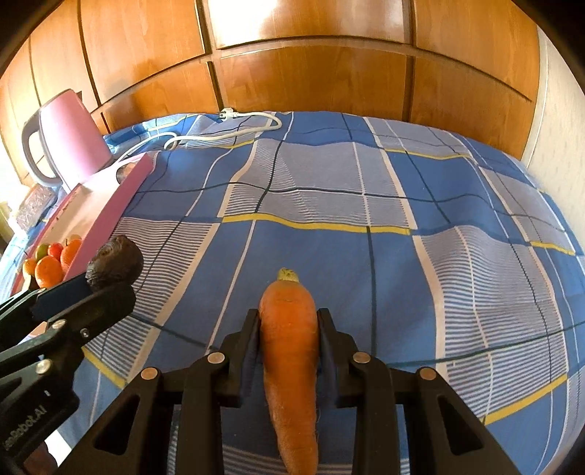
Depth-wise, the spot at (273, 153) or the spot at (151, 337): which comes first?
spot at (151, 337)
Does the spot at (336, 385) or the spot at (229, 106) sit farther from the camera?
spot at (229, 106)
From where this photo was taken, how far away is the spot at (308, 194)? Measure in millimeters.
205
What depth would a depth sensor at the camera report for the spot at (257, 249)? Measure in millimeters.
168
What's the straight distance from the spot at (151, 337) over to the spot at (336, 385)? Measure in millimeters.
121
I'm checking: the spot at (214, 152) further than 200 mm from the camera?
yes
Quick check: how far is the spot at (229, 106) from the spot at (273, 153)? Measure in millimeters.
256
